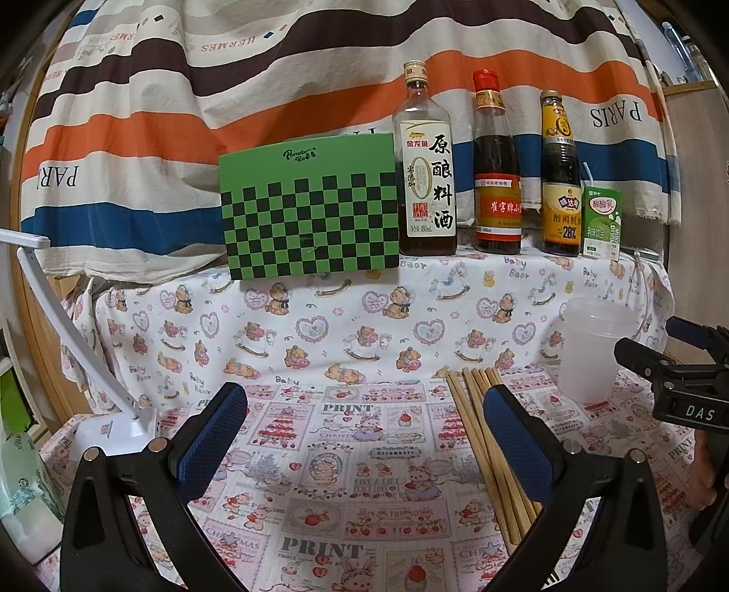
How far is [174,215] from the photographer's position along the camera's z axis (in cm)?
28.4

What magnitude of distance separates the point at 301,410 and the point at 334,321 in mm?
104

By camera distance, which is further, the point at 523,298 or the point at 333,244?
the point at 523,298

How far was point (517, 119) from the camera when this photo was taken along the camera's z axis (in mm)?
284

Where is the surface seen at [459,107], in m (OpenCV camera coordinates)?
(0.124, -0.253, 0.279)

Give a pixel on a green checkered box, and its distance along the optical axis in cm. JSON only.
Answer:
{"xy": [310, 209], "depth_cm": 24.6}

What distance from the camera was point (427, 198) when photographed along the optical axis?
293 mm

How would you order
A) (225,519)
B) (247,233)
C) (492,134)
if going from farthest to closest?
(492,134) > (247,233) > (225,519)

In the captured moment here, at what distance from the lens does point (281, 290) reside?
29.5 cm

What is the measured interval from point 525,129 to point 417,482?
434 mm

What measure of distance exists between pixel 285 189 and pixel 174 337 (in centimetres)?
24.6

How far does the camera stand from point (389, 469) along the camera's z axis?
0.654ft

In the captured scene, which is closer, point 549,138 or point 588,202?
point 549,138

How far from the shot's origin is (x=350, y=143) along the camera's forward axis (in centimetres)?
22.5

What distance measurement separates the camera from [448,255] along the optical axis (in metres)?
0.319

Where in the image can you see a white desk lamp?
(114, 426)

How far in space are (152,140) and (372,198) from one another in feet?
0.955

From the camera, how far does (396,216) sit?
0.251m

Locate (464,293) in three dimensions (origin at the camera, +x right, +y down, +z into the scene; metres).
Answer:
(0.113, -0.012, 0.300)
